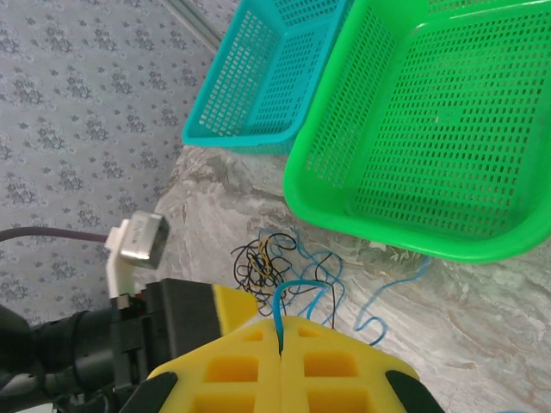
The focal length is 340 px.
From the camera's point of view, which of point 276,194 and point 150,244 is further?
point 276,194

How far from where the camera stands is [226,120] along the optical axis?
2.042ft

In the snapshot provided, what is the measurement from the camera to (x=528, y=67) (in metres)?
0.37

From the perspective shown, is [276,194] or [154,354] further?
[276,194]

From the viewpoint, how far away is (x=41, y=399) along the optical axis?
0.730 feet

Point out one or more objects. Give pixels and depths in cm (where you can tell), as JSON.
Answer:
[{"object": "green basket", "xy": [430, 112], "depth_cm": 42.2}, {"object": "blue cable", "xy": [277, 310]}]

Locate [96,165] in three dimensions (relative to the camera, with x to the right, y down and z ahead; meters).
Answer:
(-0.381, -0.088, 0.708)

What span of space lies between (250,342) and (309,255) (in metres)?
0.39

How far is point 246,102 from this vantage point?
64.8 cm

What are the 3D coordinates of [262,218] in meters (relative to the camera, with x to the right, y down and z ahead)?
(-0.023, 0.019, 0.535)

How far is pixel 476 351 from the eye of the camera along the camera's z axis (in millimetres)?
306

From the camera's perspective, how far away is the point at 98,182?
71.6 centimetres

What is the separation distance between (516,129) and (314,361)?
390mm

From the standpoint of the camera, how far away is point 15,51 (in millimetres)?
584

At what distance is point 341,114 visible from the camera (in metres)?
0.43

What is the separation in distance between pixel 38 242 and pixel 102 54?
39.8 centimetres

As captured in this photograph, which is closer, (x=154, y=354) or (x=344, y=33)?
(x=154, y=354)

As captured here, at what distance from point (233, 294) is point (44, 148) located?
0.60 metres
